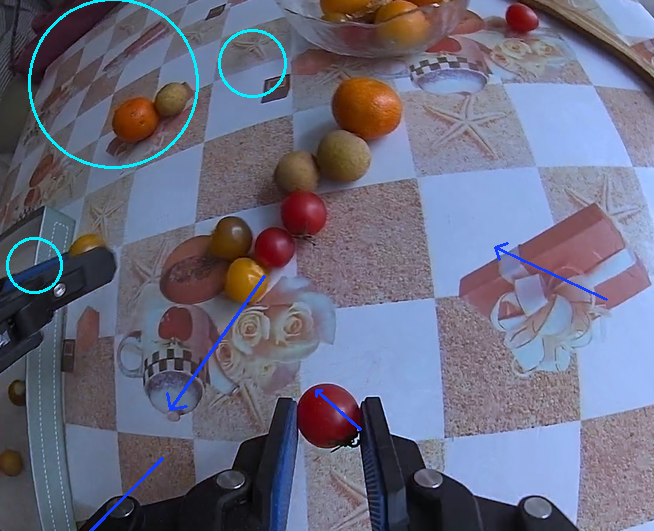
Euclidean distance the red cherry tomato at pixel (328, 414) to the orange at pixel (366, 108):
6 inches
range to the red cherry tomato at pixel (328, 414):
4 inches
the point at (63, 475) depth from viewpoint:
7 inches
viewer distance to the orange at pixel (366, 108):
7 inches
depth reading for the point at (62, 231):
10 inches
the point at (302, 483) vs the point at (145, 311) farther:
The point at (145, 311)
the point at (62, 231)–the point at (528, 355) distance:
13 inches
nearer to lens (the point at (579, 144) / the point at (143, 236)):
The point at (579, 144)
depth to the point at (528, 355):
6 inches
